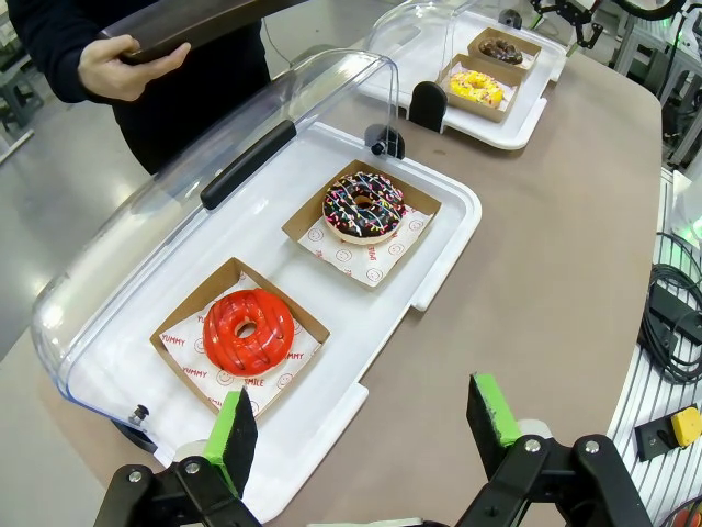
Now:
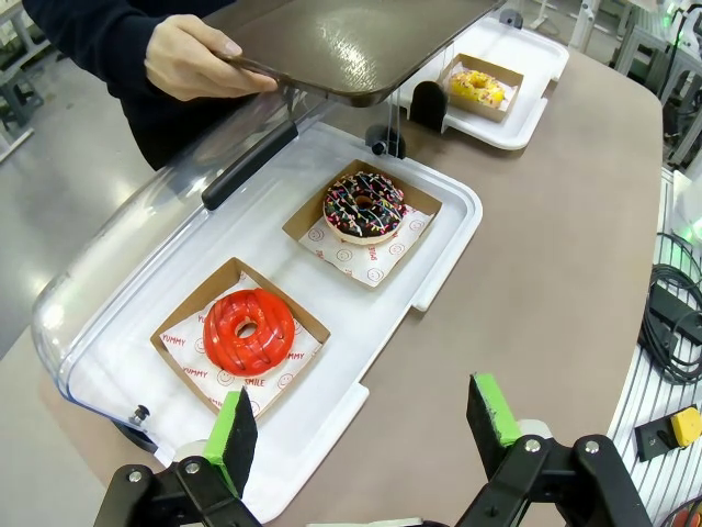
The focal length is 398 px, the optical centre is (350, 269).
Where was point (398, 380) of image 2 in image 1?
[398, 380]
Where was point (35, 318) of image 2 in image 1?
[35, 319]
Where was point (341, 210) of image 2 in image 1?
[341, 210]
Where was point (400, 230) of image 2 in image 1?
[400, 229]
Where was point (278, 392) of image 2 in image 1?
[277, 392]
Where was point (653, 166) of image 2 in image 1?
[652, 166]
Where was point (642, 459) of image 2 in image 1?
[642, 459]
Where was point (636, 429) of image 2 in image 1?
[636, 429]
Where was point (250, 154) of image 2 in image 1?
[249, 154]
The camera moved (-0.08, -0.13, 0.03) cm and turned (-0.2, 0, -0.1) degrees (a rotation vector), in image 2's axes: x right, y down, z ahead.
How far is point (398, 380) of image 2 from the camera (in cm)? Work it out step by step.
Same point in image 1: (398, 380)
Lens distortion: small
With the camera's turn undone = (398, 380) rotated by (0.2, 0, 0.1) degrees = (398, 379)
Disparity in y = 379 - 380 = -1 px, too small to triangulate
Depth by eye ≈ 38.7 cm
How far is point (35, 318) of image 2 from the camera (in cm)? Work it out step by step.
Same point in image 1: (35, 319)
Lens distortion: too large to triangulate
Depth by eye ≈ 23.1 cm
